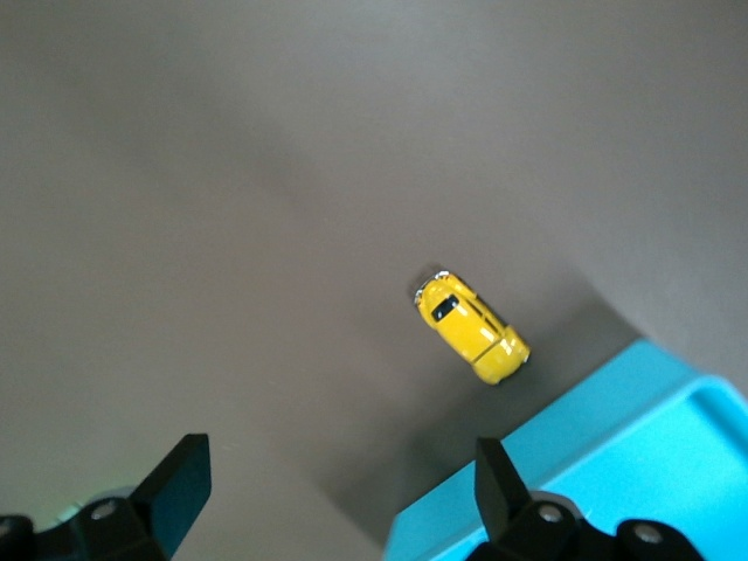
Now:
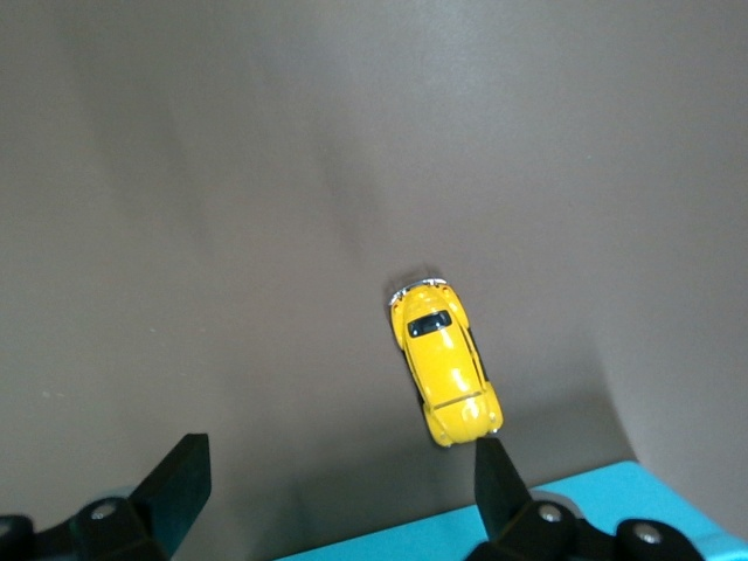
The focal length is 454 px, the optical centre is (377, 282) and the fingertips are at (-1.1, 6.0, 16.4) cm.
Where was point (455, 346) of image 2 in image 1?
[469, 314]
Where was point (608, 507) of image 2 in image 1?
[629, 389]
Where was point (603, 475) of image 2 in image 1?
[622, 359]
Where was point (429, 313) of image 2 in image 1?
[444, 299]
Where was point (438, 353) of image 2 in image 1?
[460, 324]
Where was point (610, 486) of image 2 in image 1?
[628, 368]
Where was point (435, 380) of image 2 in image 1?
[467, 343]
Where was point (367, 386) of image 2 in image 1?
[425, 363]
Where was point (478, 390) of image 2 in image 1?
[499, 338]
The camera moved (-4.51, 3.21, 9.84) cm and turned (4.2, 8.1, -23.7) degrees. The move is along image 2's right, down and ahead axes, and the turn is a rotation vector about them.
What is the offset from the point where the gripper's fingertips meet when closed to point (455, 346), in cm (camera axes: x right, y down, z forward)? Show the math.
In image 1: (469, 314)
Lens distortion: small
Corrected for the turn = (469, 314) rotated by (-4.2, -8.1, 23.7) degrees = (379, 367)
Shift in x = 379 - 455 = -76 px
Pixels from centre = 379 - 377 = 2 px
Depth = (focal length * move right - pixels from centre * move ahead) / shift = (454 * (-4.51) - 2 * 9.84) / (-76) = (-2047.54 - 19.68) / (-76) = -2067.22 / (-76) = 27.2 cm
Right of the camera = (x - centre x) * depth / focal length = (455 - 377) * 27.2 / 454 = 4.7 cm
Down from the camera = (y - centre y) * depth / focal length = (346 - 282) * 27.2 / 454 = 3.8 cm
Offset = (right, down, depth) - fingertips = (4.7, 3.8, 27.2) - (-1.1, 6.0, 16.4) = (5.8, -2.2, 10.8) cm
Between the fingers? no
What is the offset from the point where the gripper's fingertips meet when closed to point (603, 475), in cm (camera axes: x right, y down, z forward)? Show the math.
In image 1: (622, 359)
Lens distortion: small
Corrected for the turn = (622, 359) rotated by (-4.2, -8.1, 23.7) degrees = (495, 464)
Shift in x = 495 - 603 = -108 px
Pixels from centre = 495 - 377 = 118 px
Depth = (focal length * move right - pixels from centre * move ahead) / shift = (454 * (-4.51) - 118 * 9.84) / (-108) = (-2047.54 - 1161.12) / (-108) = -3208.66 / (-108) = 29.7 cm
Right of the camera ≈ 15.0 cm
Down from the camera ≈ 12.8 cm
Offset = (right, down, depth) - fingertips = (15.0, 12.8, 29.7) - (-1.1, 6.0, 16.4) = (16.1, 6.8, 13.3) cm
Between the fingers? no
